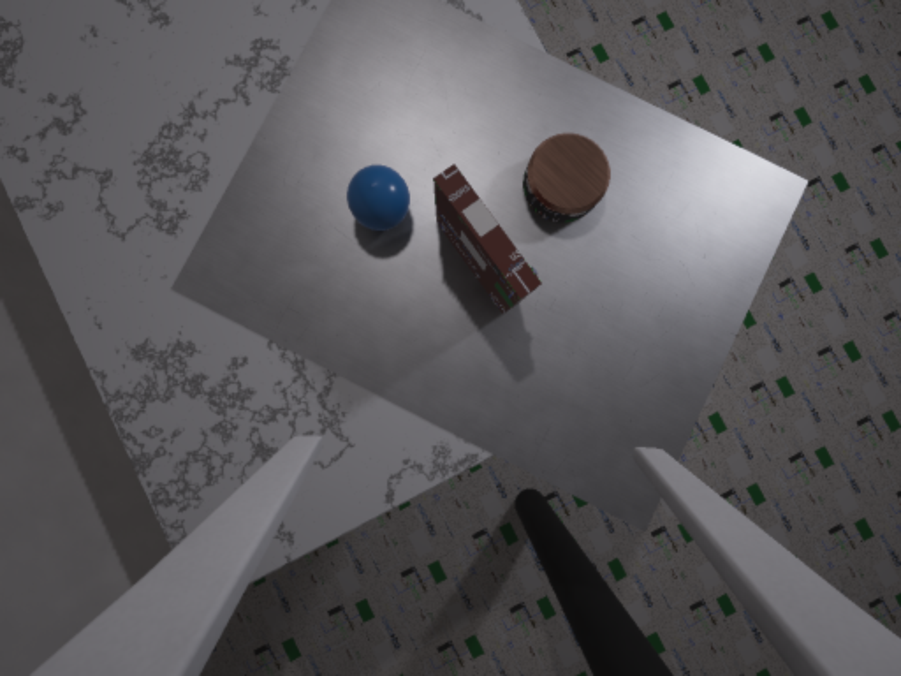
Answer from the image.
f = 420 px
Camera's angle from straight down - 4°
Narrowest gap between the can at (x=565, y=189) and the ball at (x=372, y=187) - 12.1 cm
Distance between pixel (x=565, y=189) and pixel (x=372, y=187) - 19.2 cm
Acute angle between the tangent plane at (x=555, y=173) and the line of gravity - 90°
